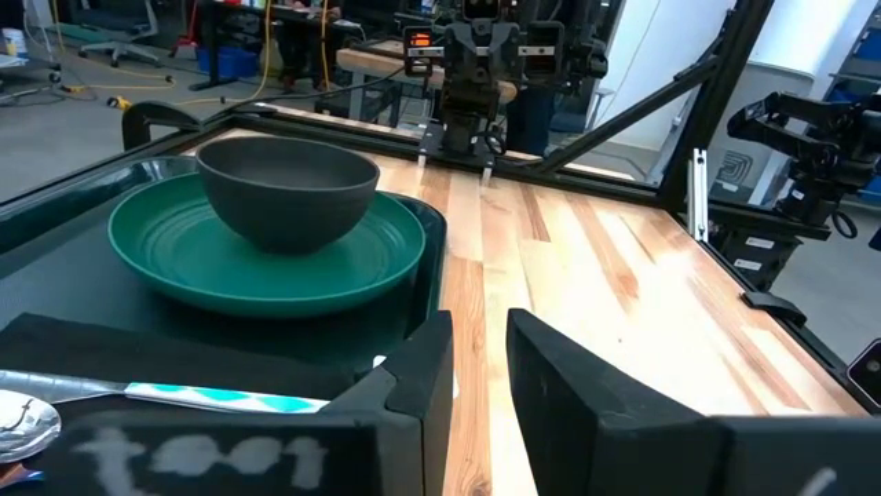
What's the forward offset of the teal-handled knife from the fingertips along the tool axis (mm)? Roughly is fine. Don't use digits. ninety-nine millimetres
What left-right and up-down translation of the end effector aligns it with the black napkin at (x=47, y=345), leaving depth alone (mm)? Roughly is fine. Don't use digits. two hundred fifty-two millimetres to the left / eighty-nine millimetres down
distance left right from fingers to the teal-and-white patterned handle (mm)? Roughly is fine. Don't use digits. one hundred thirty-seven millimetres to the left
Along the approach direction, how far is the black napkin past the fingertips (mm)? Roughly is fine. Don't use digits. one hundred thirty-six millimetres
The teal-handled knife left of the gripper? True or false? true
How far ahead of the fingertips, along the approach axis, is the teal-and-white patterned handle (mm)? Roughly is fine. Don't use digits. one hundred eleven millimetres
